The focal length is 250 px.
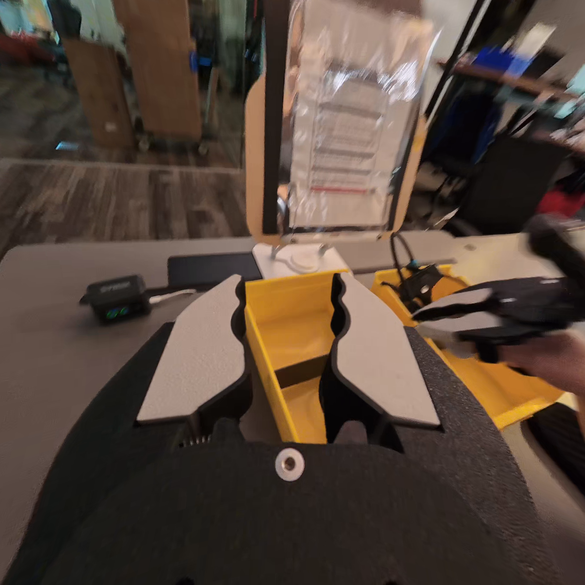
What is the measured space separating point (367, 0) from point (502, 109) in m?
3.307

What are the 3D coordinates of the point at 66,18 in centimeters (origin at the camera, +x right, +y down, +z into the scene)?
(-318.3, -386.6, 345.8)

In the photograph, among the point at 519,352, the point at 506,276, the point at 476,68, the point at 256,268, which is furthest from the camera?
the point at 476,68

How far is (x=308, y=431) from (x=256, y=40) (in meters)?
6.165

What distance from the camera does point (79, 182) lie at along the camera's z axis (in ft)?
6.479

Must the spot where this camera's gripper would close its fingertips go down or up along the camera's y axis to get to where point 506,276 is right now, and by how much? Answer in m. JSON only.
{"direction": "up", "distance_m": 0.046}

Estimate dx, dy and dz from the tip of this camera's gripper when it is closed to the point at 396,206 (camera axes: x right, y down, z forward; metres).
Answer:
(0.215, -0.168, 0.360)

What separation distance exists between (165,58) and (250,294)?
9.305 ft

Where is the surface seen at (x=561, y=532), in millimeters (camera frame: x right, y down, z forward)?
(358, 320, 327)

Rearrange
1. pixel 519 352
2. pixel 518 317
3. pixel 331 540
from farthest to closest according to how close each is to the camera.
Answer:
pixel 519 352, pixel 518 317, pixel 331 540

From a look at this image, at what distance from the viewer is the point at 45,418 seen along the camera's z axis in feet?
0.987

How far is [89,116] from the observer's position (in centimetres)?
231.4

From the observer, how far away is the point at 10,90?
312.8 cm

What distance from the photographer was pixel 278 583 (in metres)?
0.036

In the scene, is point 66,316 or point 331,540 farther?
point 66,316

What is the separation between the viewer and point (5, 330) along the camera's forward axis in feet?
1.189

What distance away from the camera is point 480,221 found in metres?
1.363

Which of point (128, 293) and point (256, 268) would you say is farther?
point (256, 268)

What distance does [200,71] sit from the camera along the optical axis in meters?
4.851

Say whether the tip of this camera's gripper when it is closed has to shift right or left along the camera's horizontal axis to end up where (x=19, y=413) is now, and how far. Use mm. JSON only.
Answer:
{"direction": "left", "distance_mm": 331}

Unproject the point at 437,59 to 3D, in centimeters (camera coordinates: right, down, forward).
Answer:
(118.1, -190.3, 200.6)

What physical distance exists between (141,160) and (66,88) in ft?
8.841

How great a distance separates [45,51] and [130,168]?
3527 mm

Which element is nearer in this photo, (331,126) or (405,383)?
(405,383)

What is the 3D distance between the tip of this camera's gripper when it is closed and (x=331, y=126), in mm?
351

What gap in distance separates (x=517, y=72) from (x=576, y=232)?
254.0 centimetres

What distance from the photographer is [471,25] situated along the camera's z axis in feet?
4.536
